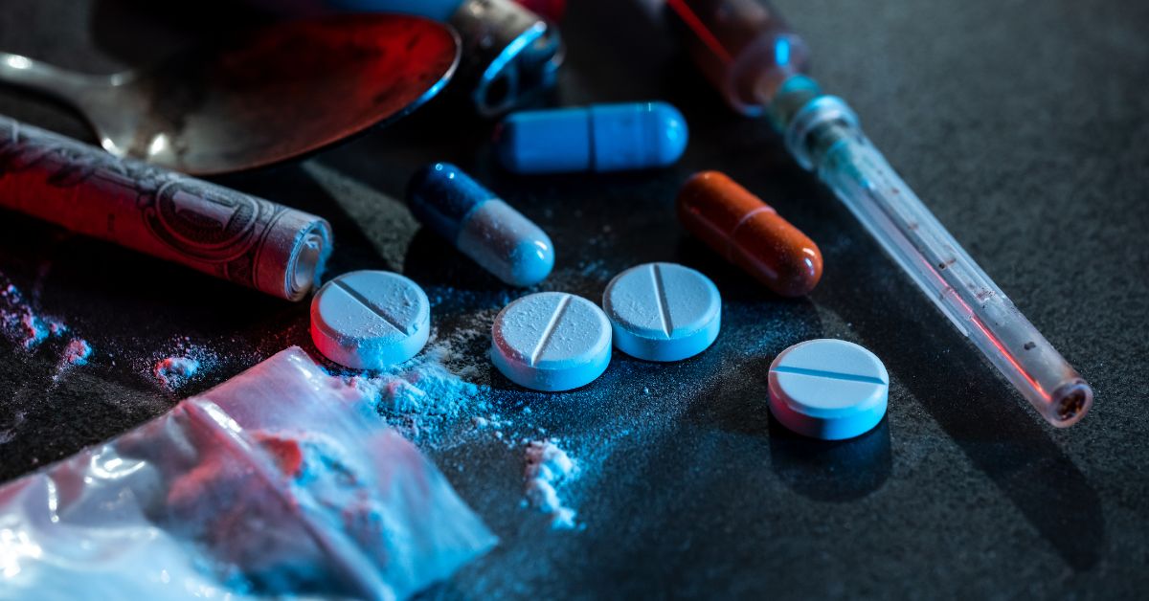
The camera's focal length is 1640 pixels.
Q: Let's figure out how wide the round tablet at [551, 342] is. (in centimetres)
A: 1.1
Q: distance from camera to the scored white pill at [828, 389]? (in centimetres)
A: 15.0
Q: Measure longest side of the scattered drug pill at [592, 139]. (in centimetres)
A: 2.1
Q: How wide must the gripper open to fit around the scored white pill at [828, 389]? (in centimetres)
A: 1.1
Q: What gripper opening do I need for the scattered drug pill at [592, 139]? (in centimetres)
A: 0.7
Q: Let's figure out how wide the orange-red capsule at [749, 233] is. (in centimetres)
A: 0.7
